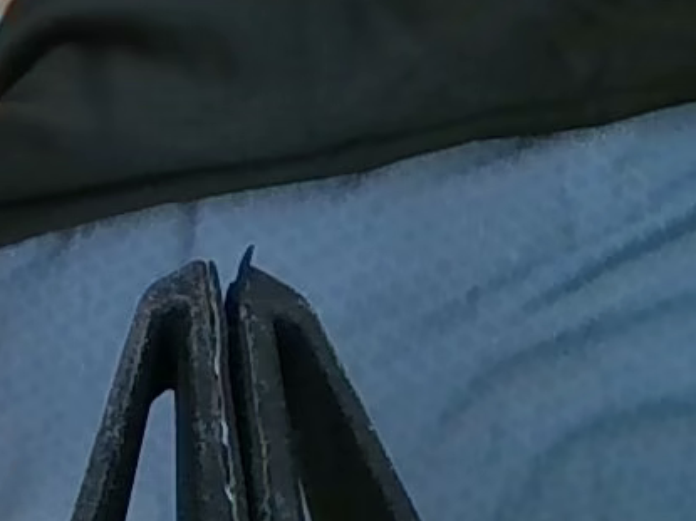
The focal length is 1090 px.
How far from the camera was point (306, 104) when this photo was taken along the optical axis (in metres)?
0.383

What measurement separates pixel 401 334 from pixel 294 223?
0.052m

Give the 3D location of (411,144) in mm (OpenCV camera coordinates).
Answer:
(19, -39, 383)

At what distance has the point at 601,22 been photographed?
0.408 metres

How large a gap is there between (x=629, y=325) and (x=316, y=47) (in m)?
0.141

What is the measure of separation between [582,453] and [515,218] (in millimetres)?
81

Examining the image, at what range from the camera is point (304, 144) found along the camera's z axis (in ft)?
1.234

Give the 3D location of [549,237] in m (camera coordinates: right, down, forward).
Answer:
(0.064, -0.007, 0.382)

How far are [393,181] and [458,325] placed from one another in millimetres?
53

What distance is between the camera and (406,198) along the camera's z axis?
381 mm

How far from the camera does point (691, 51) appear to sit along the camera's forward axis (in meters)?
0.408

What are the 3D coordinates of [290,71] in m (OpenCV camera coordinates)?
(-0.022, -0.066, 0.390)

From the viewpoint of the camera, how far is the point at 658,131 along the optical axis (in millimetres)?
400

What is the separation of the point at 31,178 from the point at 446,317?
0.153m

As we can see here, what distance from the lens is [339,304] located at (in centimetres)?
37.2

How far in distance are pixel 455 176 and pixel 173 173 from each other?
9.5cm

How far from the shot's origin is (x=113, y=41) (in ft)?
1.331

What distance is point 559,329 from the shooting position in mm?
376
